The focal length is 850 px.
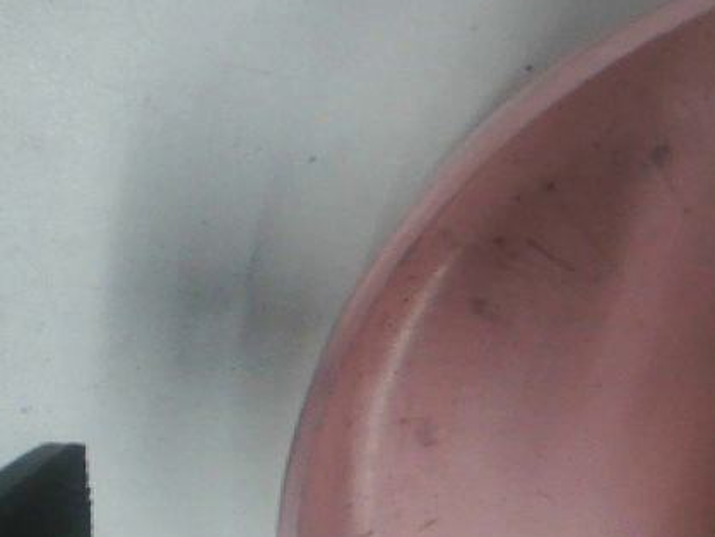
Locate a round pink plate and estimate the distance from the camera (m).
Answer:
(548, 419), 0.149 m

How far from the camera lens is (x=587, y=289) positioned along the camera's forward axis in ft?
0.465

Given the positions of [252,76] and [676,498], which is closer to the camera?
[252,76]

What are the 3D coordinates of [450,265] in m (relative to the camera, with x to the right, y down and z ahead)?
(0.015, 0.000, 0.138)

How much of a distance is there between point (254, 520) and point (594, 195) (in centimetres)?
8.1

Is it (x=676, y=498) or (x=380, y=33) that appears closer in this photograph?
(x=380, y=33)

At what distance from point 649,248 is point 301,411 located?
64 mm

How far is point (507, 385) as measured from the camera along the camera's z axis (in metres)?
0.146

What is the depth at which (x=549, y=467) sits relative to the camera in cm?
15.2

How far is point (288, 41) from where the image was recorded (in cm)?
12.7

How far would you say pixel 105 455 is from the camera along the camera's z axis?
14.6 centimetres

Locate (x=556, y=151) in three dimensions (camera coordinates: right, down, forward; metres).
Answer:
(0.031, -0.018, 0.131)

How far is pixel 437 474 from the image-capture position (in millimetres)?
150

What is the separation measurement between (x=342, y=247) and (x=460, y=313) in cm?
2.3

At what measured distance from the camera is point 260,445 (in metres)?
0.147

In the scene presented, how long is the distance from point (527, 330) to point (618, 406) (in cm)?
2.3

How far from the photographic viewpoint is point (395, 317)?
0.140 m
